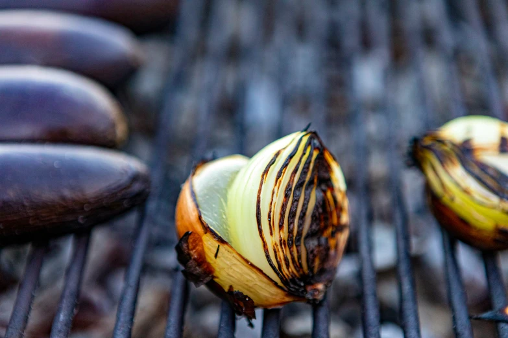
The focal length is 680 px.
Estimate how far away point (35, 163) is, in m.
0.306
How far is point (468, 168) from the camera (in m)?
0.303
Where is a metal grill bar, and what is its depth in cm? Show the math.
Position in the image: (132, 280)
Edge pixels: (120, 337), (145, 206)
Size in the image = sqrt((145 - 120)^2 + (337 - 206)^2) = 133 px
Physical size ≈ 6.0 cm
Distance = focal length * physical size / size in the image = 680 * 6.0 / 133 = 30.7 cm
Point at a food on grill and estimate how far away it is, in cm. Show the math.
Position in the image: (265, 224)
Edge pixels: (190, 280), (339, 167)
Size in the image = sqrt((339 - 190)^2 + (280 - 167)^2) = 187 px
Physical size ≈ 7.5 cm
Distance = focal length * physical size / size in the image = 680 * 7.5 / 187 = 27.3 cm
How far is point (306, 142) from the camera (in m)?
0.273
